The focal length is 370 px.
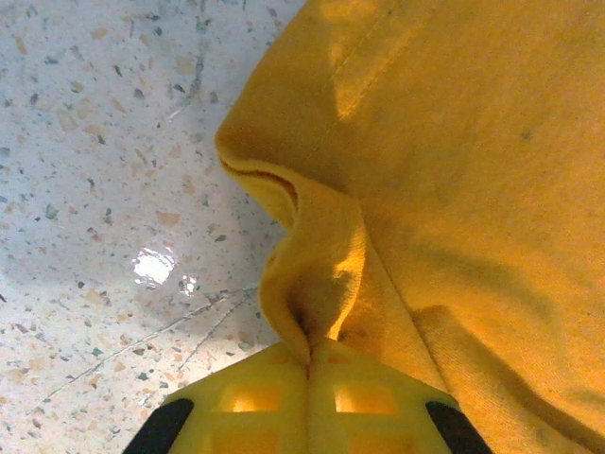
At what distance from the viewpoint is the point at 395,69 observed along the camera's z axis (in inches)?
3.09

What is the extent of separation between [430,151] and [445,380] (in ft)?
0.205

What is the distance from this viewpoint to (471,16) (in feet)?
0.249

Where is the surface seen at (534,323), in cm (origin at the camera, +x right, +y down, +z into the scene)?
(6.1, 2.5, 9.6)

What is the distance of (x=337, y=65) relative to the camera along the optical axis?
0.078 metres

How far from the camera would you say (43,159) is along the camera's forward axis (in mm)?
84

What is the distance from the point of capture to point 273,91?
0.079m

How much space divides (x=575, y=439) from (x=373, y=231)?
3.51 inches

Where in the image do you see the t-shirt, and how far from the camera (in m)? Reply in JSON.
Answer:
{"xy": [454, 170], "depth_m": 0.084}

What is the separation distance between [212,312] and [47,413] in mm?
59

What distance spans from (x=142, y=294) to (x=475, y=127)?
0.090 metres

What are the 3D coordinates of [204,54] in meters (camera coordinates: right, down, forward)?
(-0.021, -0.037, 0.078)

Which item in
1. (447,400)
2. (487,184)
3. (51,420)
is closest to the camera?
(447,400)

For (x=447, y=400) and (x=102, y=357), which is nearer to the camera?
(x=447, y=400)

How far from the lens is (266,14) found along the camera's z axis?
77 millimetres

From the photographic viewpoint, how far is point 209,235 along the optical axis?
0.090 metres

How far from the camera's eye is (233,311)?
0.318 feet
